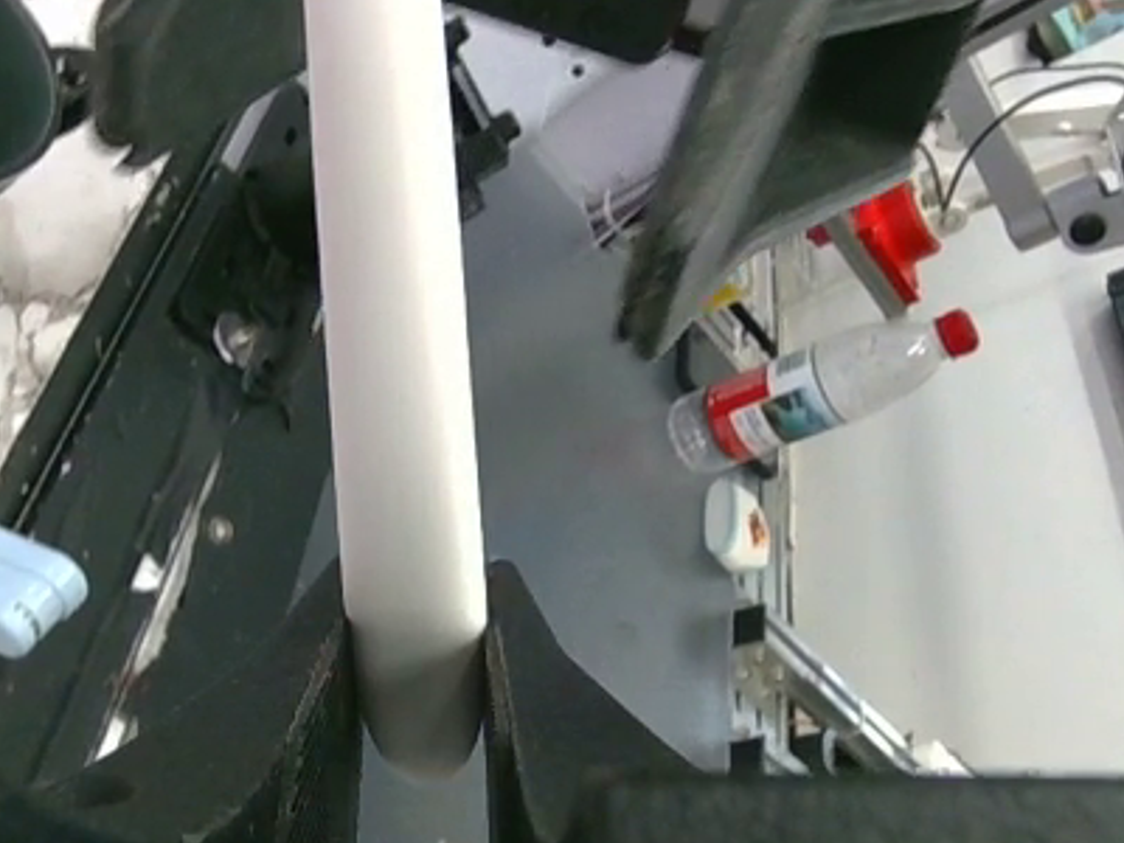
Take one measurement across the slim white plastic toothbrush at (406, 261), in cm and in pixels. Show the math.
Physical size ≈ 1.4 cm
Opposite edges: (322, 268), (462, 258)
Size in pixels = √((462 − 322)² + (268 − 258)²) = 140 px
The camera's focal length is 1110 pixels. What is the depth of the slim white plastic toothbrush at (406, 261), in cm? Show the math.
Distance = focal length × physical size ÷ size in pixels = 1110 × 1.4 ÷ 140 = 11.1 cm
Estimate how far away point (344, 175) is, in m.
0.111
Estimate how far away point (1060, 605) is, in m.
2.250
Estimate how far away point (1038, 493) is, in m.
2.423
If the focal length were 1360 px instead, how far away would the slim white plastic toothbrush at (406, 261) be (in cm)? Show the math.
Distance = focal length × physical size ÷ size in pixels = 1360 × 1.4 ÷ 140 = 13.6 cm
